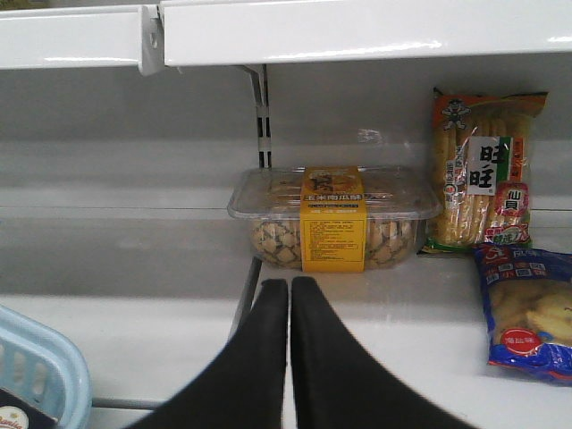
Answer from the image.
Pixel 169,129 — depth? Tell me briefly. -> Maybe 64.0 cm.
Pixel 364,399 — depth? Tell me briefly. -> Somewhere near 6.5 cm.
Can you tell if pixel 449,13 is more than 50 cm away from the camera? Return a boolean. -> False
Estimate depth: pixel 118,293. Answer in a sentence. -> Its depth is about 51.7 cm.
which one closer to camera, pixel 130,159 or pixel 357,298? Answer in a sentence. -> Pixel 357,298 is the nearer one.
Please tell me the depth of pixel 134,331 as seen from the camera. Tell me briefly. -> Close to 45.3 cm.
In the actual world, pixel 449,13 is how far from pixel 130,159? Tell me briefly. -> About 56.0 cm, straight-line.
